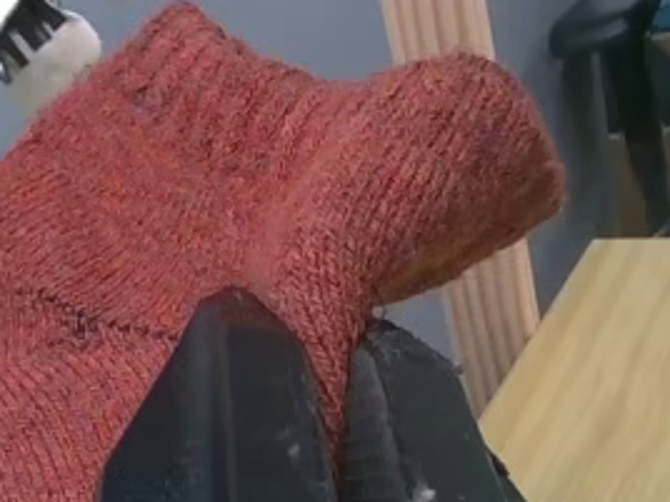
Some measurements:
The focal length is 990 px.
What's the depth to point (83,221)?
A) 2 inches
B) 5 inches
B) 5 inches

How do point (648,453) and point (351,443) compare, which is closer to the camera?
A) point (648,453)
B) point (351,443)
B) point (351,443)

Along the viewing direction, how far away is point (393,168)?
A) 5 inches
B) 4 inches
B) 4 inches

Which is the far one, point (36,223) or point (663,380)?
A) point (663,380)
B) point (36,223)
A) point (663,380)

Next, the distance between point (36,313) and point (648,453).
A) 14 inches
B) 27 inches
A) 14 inches

